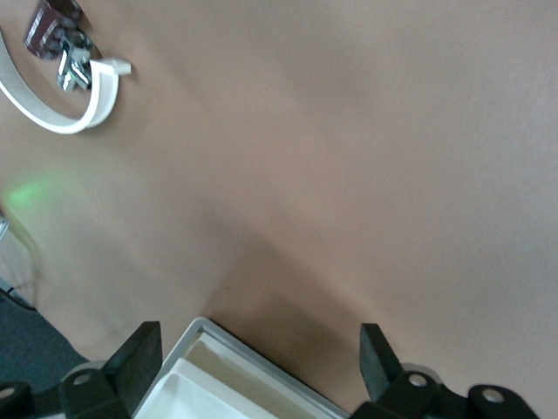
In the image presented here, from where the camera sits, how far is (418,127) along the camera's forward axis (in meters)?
0.26

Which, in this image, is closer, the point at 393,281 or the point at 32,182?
the point at 393,281

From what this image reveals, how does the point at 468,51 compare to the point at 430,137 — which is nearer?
the point at 468,51

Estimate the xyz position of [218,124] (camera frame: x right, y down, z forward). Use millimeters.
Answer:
(-59, -83, 316)

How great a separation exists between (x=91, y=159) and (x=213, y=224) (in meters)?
0.17

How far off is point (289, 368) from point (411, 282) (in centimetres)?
23.8

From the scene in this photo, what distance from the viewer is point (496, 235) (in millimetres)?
274

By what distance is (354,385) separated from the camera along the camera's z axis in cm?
43.5

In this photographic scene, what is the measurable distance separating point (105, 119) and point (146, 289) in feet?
0.84

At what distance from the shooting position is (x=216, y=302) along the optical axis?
0.45 meters

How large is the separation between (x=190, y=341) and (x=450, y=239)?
33.7cm

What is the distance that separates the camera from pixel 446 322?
334mm

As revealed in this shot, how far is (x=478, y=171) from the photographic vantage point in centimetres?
25.5

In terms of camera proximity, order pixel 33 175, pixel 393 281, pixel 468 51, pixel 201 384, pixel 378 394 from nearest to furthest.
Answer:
1. pixel 378 394
2. pixel 468 51
3. pixel 393 281
4. pixel 201 384
5. pixel 33 175

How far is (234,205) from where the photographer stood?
35.8cm

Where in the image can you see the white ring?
(65, 114)

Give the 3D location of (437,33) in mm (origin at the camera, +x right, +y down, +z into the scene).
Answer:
(103, -119, 222)

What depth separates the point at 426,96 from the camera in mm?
243
